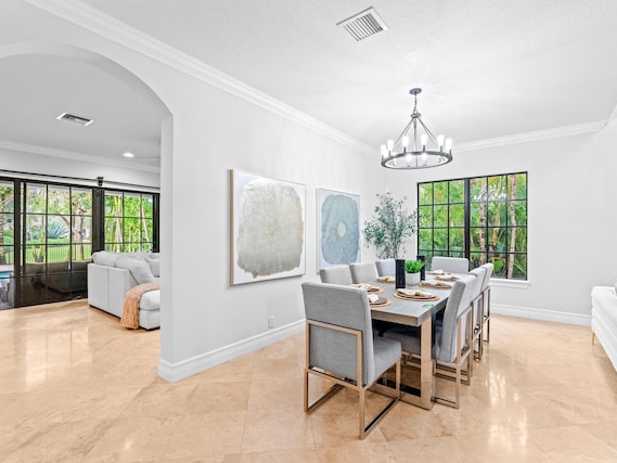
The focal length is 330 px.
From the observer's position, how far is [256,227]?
3.40 m

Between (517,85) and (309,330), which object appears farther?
(517,85)

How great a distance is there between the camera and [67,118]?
13.6 feet

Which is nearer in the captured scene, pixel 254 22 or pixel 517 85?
pixel 254 22

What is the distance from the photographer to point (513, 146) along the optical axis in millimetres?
4876

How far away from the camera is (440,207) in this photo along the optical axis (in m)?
5.56

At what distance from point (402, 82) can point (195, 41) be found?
1.89 metres

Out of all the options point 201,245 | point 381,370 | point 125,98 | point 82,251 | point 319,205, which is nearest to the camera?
point 381,370

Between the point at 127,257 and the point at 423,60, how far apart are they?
4.85m

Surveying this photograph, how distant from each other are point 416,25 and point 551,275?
4.09 metres

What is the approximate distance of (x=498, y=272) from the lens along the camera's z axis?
5.06 metres

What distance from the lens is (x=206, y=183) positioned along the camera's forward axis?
2.98 meters

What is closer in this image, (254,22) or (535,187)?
(254,22)

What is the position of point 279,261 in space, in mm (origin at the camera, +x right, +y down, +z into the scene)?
(-330, 343, 3675)

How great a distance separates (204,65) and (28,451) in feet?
9.79

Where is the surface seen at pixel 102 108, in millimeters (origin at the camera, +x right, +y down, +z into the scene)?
(-2423, -1440, 3848)

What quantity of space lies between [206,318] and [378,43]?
2.72 m

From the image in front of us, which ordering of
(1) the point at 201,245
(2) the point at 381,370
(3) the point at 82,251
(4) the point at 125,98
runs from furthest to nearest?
1. (3) the point at 82,251
2. (4) the point at 125,98
3. (1) the point at 201,245
4. (2) the point at 381,370

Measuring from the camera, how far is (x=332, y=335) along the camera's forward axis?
2.11 metres

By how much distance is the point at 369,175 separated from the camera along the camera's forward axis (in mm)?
5558

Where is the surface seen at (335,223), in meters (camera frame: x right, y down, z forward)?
(0.39, -0.11, 4.65)

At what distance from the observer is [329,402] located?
7.80ft

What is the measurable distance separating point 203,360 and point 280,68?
2712 millimetres
